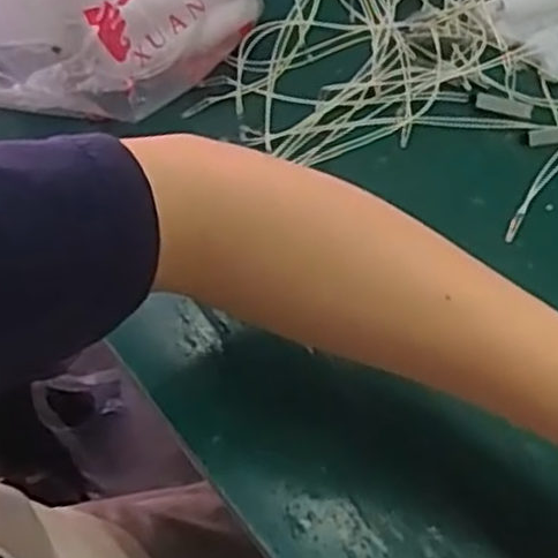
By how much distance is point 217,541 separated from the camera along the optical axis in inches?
26.87

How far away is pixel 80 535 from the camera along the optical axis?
0.648 metres

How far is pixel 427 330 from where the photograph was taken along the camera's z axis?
11.10 inches

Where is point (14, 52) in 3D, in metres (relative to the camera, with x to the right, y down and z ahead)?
(-0.156, -0.134, 0.490)

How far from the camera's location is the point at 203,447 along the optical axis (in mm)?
400

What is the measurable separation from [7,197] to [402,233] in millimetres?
132

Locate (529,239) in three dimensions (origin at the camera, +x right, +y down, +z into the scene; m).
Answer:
(0.129, -0.022, 0.438)

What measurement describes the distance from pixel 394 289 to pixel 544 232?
19.1 centimetres

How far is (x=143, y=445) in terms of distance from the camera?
1116 mm

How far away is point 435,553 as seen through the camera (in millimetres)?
369

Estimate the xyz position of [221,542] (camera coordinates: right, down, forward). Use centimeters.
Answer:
(-4.4, 20.1, 68.3)

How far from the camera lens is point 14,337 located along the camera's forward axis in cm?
30.5

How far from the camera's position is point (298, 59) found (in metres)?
0.509

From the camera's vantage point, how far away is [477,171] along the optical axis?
1.521 ft
